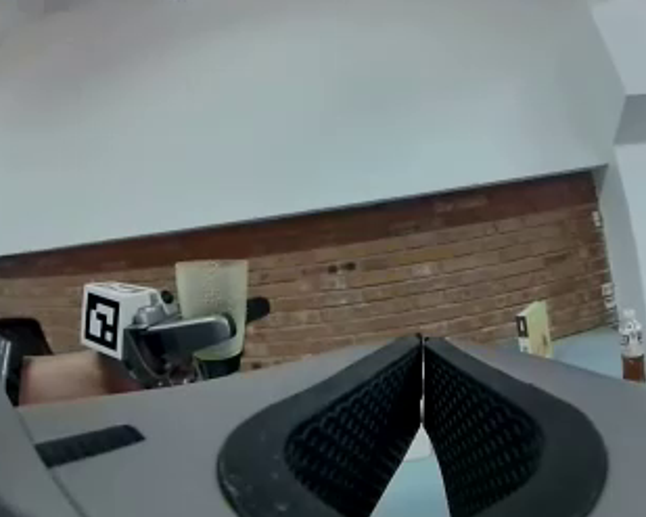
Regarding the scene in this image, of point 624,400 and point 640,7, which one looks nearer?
point 624,400

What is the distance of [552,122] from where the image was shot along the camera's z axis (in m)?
0.873

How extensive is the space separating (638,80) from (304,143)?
1243 millimetres

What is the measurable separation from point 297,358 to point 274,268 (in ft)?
1.206

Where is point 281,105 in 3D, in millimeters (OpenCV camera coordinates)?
(-185, -570, 1150)

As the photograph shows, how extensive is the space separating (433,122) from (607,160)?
705 mm

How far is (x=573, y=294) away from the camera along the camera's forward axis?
1.018 m

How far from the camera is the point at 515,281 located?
108.4cm

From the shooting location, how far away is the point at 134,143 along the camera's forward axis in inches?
53.08

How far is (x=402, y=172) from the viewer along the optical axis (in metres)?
1.043

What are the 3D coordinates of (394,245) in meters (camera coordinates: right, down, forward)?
(0.267, -0.043, 1.202)

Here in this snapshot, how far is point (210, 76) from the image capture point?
4.051ft

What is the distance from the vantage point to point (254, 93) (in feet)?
3.871

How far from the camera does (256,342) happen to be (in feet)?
4.501

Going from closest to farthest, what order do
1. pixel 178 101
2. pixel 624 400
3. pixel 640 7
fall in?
pixel 624 400
pixel 640 7
pixel 178 101

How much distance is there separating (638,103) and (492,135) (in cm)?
55.6

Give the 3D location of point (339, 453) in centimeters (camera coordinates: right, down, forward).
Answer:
(0.2, 5.4, 8.7)

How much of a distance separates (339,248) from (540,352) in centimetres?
79.8

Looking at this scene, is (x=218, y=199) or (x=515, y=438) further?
(x=218, y=199)

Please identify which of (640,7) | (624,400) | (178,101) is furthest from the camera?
(178,101)

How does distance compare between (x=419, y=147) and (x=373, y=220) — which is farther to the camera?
(x=373, y=220)

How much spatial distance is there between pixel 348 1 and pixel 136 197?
1226 mm

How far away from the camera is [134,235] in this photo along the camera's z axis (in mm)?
1357
